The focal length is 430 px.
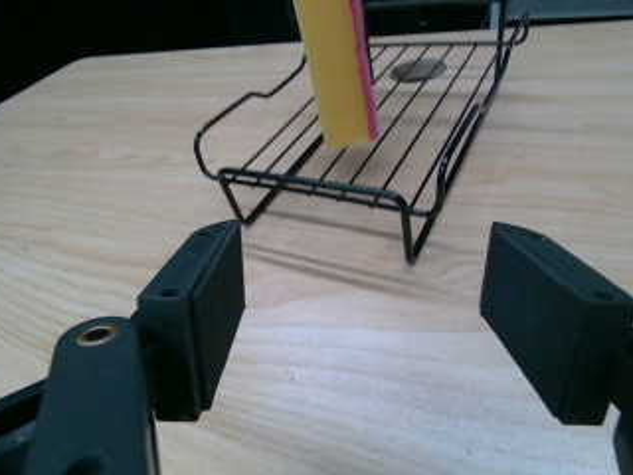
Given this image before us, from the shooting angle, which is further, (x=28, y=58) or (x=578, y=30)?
(x=28, y=58)

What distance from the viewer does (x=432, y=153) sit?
0.282m

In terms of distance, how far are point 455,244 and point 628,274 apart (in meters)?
0.075

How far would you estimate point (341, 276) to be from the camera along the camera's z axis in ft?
0.726

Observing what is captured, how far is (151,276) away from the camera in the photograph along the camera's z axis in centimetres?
25.6

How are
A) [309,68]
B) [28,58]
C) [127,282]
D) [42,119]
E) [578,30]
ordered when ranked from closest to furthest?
[309,68] < [127,282] < [578,30] < [42,119] < [28,58]

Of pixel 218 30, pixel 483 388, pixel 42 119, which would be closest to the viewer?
pixel 483 388

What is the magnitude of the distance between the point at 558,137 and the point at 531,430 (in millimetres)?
190

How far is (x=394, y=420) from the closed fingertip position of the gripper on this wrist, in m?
0.083

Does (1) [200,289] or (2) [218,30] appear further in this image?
(2) [218,30]

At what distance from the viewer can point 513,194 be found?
0.236 meters

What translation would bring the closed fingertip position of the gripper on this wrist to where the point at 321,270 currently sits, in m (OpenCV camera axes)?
(-0.009, 0.011, 0.116)

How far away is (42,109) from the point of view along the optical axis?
52.9 centimetres

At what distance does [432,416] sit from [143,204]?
9.71 inches

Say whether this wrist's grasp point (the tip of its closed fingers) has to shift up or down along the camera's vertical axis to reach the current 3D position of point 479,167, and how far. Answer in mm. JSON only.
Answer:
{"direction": "up", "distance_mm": 49}

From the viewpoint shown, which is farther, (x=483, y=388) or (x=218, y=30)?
(x=218, y=30)

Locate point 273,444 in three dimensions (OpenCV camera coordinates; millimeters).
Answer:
(-16, 80, 167)

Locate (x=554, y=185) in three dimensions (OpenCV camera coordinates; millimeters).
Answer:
(132, -29, 233)

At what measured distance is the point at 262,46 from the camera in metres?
0.519

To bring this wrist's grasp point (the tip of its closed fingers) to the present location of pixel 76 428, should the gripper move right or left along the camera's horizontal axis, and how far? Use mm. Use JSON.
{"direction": "left", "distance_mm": 39}

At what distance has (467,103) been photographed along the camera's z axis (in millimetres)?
314

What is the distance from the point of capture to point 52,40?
1041 mm

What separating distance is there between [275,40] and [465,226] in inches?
48.45

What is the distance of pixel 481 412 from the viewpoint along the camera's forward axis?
157 mm

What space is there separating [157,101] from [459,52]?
311 millimetres

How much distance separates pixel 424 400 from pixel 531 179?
5.79 inches

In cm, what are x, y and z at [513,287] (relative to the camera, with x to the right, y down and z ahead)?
(4.0, 1.0, 8.6)
